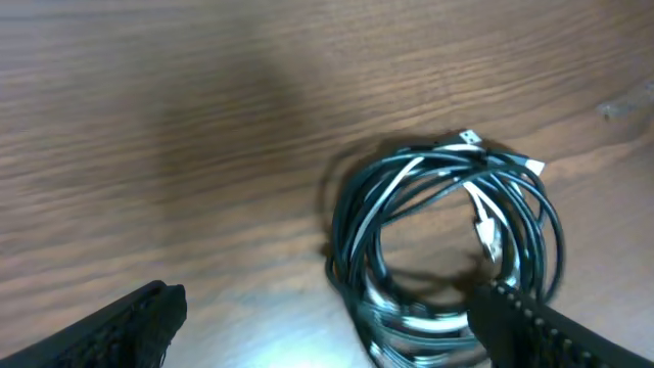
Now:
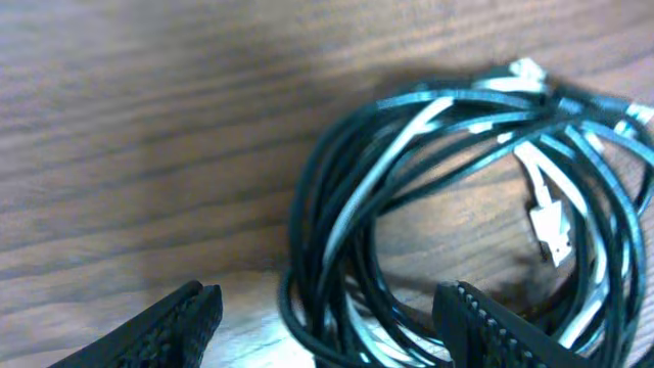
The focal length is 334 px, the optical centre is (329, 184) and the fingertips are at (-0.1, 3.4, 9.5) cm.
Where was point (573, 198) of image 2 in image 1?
[500, 216]
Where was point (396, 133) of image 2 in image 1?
[393, 177]
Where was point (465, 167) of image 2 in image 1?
[433, 197]
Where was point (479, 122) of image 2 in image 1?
[441, 169]
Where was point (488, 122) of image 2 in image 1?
[447, 169]
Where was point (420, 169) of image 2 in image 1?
[407, 198]
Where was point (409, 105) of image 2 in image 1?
[400, 160]
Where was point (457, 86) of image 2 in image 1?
[426, 149]
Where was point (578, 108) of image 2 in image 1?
[500, 161]
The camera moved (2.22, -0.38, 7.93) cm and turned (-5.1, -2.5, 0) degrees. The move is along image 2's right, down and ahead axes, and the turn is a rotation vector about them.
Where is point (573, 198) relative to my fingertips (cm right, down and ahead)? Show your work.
Same point in image 1: (500, 216)
Lens distortion: small
With the camera's turn undone = (500, 216) rotated by (5.1, 2.5, 0) degrees = (518, 187)
Shift in x = 518 - 573 = -55 px
Pixels from centre = 518 - 329 = 189 px
Depth = (focal length · move right - pixels from centre · move ahead) / shift = (334 · 2.22 - 189 · 7.93) / (-55) = (741.48 - 1498.77) / (-55) = -757.29 / (-55) = 13.8 cm
Right of the camera = (x - centre x) · depth / focal length = (573 - 329) · 13.8 / 334 = 10.1 cm
Down from the camera = (y - centre y) · depth / focal length = (198 - 184) · 13.8 / 334 = 0.6 cm
Offset = (right, down, depth) - fingertips = (10.1, 0.6, 13.8) - (-0.1, 3.4, 9.5) = (10.2, -2.8, 4.3) cm
Between the fingers? no
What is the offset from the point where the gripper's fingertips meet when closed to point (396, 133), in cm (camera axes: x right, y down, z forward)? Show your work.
Same point in image 1: (393, 177)
Lens distortion: small
With the camera's turn undone = (393, 177) rotated by (5.1, 2.5, 0) degrees = (409, 147)
Shift in y = 147 - 133 = 14 px
Pixels from centre = 147 - 184 = -37 px
Depth = (focal length · move down - pixels from centre · move ahead) / shift = (334 · (-0.38) - (-37) · 7.93) / 14 = (-126.92 - (-293.41)) / 14 = 166.49 / 14 = 11.9 cm
Right of the camera = (x - centre x) · depth / focal length = (396 - 329) · 11.9 / 334 = 2.4 cm
Down from the camera = (y - centre y) · depth / focal length = (133 - 184) · 11.9 / 334 = -1.8 cm
Offset = (right, down, depth) - fingertips = (2.4, -1.8, 11.9) - (-0.1, 3.4, 9.5) = (2.5, -5.2, 2.4) cm
Between the fingers? no
